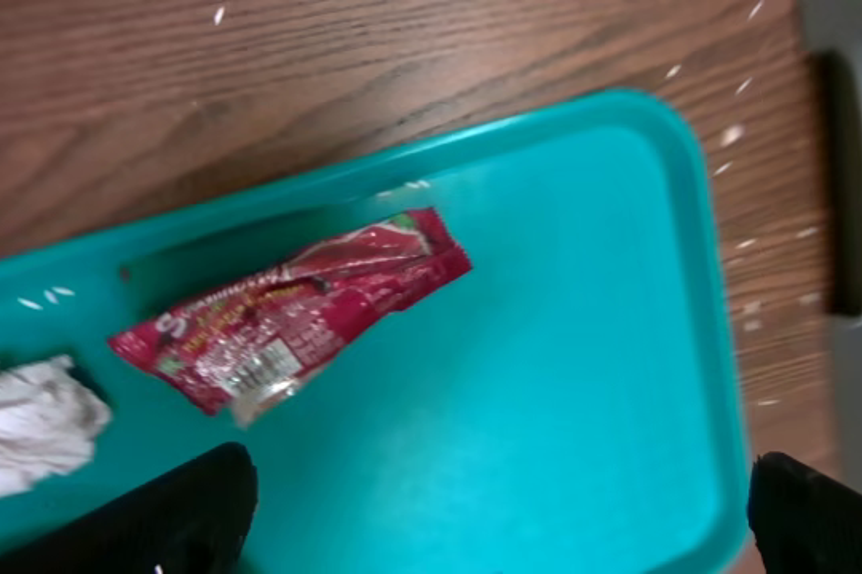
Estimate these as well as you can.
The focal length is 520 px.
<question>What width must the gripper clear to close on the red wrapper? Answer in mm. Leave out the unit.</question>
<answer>48</answer>
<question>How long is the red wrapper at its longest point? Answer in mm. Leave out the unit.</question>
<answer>132</answer>
